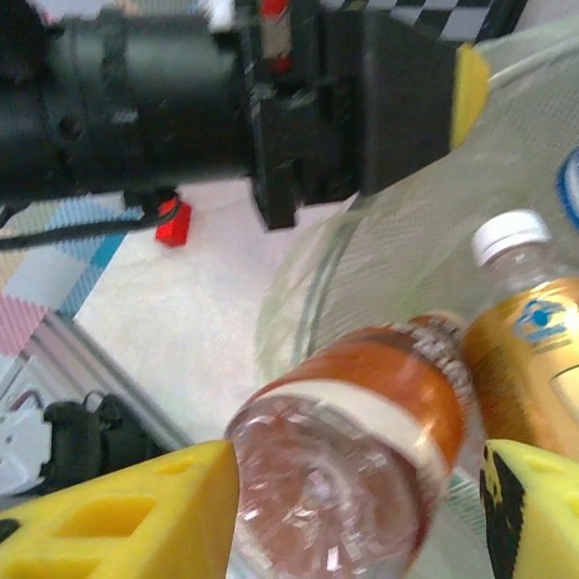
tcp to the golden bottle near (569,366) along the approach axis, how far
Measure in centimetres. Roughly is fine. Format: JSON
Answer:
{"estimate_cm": 6}
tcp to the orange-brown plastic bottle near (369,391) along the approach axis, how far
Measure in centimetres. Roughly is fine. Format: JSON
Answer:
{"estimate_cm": 4}
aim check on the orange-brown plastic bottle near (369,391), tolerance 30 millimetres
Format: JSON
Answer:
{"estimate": true}
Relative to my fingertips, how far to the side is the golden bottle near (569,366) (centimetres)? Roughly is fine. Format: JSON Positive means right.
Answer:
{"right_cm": 7}
